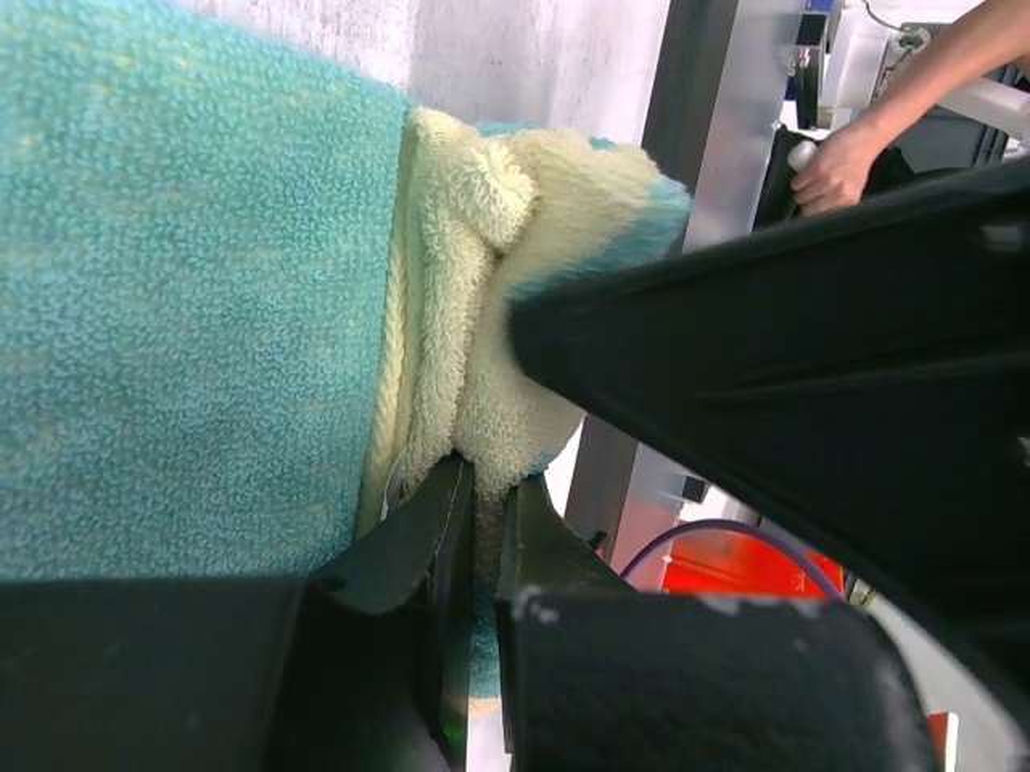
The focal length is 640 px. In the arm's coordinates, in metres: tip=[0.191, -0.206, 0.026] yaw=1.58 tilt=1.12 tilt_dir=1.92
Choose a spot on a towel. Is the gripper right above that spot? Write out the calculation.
Towel: at (192, 288)
Going straight down, the gripper lands at: (445, 450)
Gap right in the picture ~ -0.052 m
Gap up in the picture ~ 0.062 m
Picture right, in the arm's axes = (cos(yaw), sin(yaw)) = (cos(1.58), sin(1.58)) = (-0.009, 1.000)
Picture up, in the arm's axes = (-sin(yaw), cos(yaw)) = (-1.000, -0.009)
Move = gap right * picture right + gap up * picture up = -0.052 * (-0.009, 1.000) + 0.062 * (-1.000, -0.009) = (-0.062, -0.053) m
Target = tip + move = (0.191, -0.206) + (-0.062, -0.053) = (0.129, -0.259) m
Length of the move = sqrt((-0.062)**2 + (-0.053)**2) = 0.082 m
Lined up (within 0.02 m)? 0.082 >= 0.02, so no
